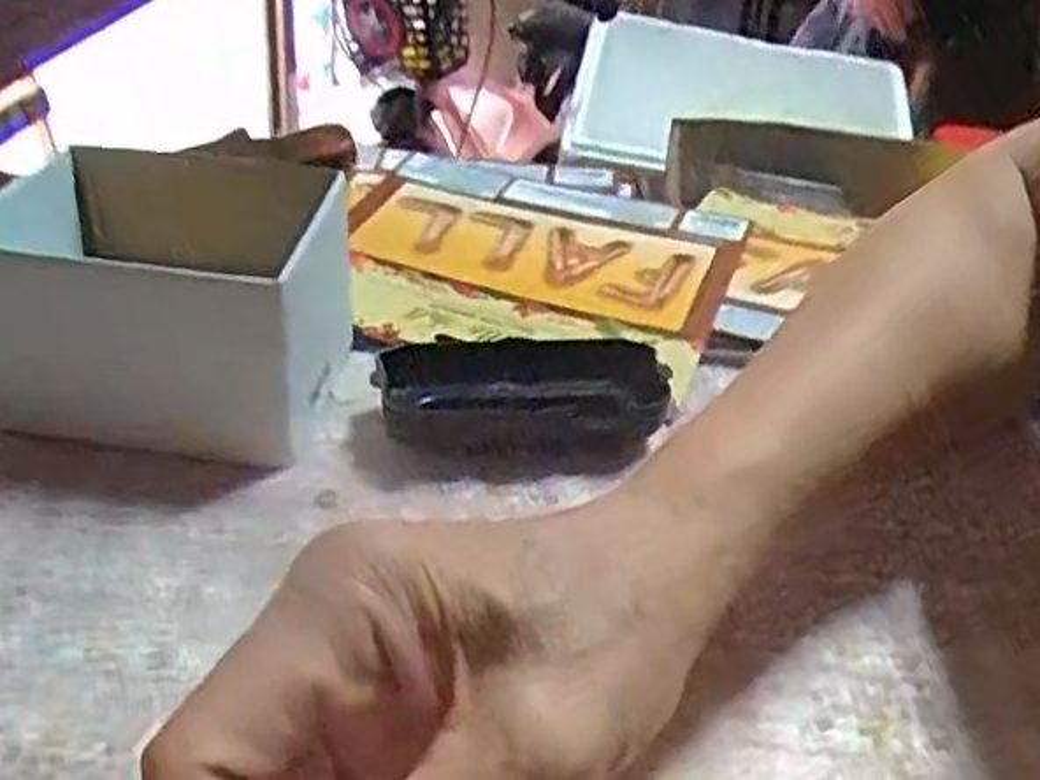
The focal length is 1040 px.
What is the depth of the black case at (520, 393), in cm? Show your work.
Endpoints: (381, 397), (670, 390)
Physical size ≈ 11.5 cm
Apparent size = sqrt((670 - 381)^2 + (397 - 390)^2) = 289 px
Distance from the camera = focal length * physical size / apparent size = 1040 * 11.5 / 289 = 41.4 cm
